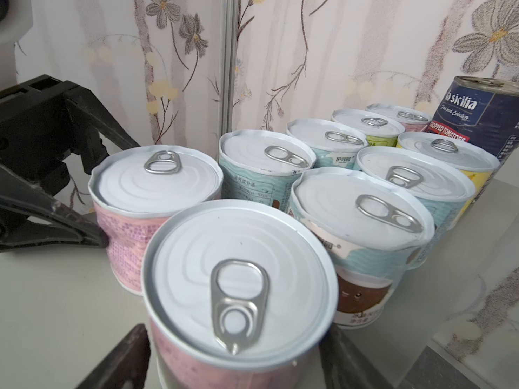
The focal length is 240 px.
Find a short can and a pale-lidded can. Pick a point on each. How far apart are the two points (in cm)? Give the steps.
Short can: at (382, 130), depth ≈ 24.5 cm
Pale-lidded can: at (265, 158), depth ≈ 17.2 cm
Difference in the image plane ≈ 13.6 cm
Depth difference = 24.5 - 17.2 = 7.3 cm
Distance = √(difference in the image plane² + depth difference²) = √(13.6² + 7.3²) = 15.4 cm
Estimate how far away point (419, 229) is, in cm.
11.9
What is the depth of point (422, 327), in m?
0.144
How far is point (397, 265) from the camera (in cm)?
11.3
